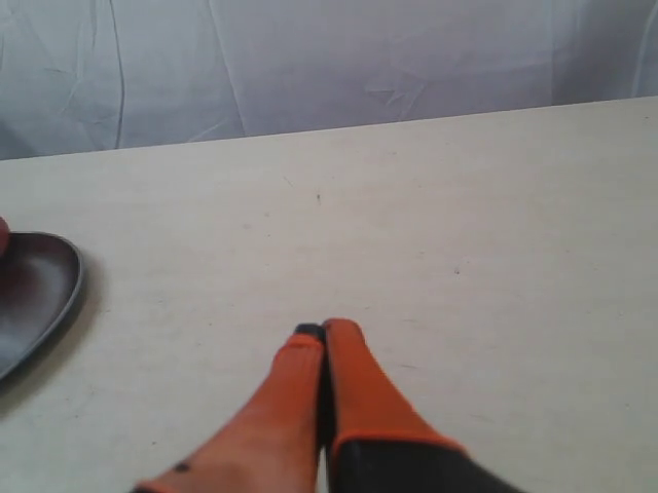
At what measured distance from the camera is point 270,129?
857 mm

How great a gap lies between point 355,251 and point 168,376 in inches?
7.32

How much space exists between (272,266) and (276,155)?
0.786ft

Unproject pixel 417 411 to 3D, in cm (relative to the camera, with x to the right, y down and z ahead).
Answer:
(5.5, 11.2, 30.9)

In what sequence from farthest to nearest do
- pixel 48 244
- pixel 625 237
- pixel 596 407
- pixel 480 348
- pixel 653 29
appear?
pixel 653 29
pixel 48 244
pixel 625 237
pixel 480 348
pixel 596 407

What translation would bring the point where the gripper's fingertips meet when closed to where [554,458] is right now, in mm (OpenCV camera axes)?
(122, 92, 153)

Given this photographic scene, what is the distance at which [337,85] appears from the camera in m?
0.799

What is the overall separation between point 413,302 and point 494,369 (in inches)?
3.17

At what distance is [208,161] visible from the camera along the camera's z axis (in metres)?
0.665

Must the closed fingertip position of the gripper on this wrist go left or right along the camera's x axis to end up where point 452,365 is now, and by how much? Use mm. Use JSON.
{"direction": "right", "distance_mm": 83}

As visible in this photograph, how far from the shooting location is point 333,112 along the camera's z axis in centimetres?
82.5

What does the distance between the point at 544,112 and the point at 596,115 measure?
0.059 m

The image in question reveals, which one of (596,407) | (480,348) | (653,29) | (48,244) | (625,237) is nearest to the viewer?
(596,407)

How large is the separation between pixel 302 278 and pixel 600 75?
56.9 cm

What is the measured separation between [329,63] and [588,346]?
22.81 inches

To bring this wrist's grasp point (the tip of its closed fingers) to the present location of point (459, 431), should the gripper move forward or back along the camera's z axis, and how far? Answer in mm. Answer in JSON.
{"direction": "forward", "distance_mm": 174}

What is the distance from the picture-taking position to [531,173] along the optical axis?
1.724 feet

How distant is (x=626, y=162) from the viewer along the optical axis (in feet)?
1.698

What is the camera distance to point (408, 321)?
0.372 m

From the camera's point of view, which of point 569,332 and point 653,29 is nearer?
point 569,332

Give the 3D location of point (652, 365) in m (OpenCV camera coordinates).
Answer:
(0.199, 0.085, 0.314)

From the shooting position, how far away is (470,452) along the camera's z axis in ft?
0.927

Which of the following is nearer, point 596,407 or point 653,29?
point 596,407

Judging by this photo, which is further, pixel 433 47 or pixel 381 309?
pixel 433 47

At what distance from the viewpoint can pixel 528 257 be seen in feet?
1.358

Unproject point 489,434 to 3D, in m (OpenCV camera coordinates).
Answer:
(0.092, 0.118, 0.290)

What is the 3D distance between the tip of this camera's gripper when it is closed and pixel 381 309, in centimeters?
27.1
